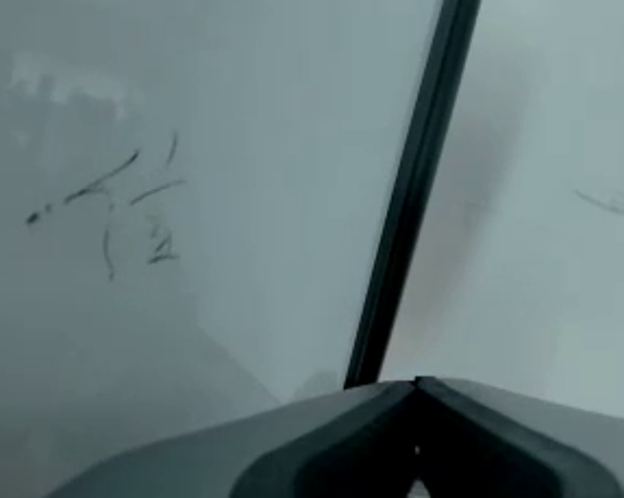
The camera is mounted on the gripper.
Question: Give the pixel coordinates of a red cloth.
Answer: Red cloth not visible.

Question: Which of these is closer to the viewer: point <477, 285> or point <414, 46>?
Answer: point <414, 46>

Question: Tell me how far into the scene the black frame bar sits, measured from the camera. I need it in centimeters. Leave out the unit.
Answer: 19.9

